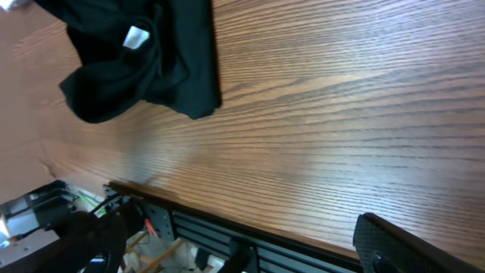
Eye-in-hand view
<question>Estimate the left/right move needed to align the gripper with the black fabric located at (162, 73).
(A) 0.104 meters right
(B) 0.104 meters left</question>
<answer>(B) 0.104 meters left</answer>
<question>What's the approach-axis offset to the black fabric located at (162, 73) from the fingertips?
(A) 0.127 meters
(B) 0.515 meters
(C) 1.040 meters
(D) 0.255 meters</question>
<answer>(D) 0.255 meters</answer>
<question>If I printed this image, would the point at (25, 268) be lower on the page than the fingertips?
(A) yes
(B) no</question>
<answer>(A) yes</answer>
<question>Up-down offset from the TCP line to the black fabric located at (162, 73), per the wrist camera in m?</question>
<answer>0.011 meters up</answer>
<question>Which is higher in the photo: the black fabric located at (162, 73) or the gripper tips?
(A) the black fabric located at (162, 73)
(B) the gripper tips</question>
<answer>(A) the black fabric located at (162, 73)</answer>
